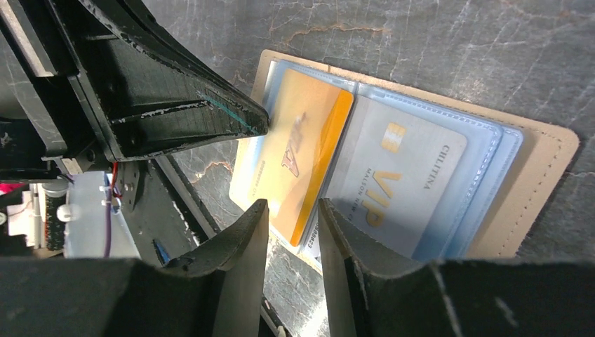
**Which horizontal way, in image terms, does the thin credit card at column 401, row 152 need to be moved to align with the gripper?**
left

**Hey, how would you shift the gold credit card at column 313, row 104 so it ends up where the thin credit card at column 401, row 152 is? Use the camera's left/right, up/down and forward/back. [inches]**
right by 1.3 inches; down by 1.1 inches; back by 1.4 inches

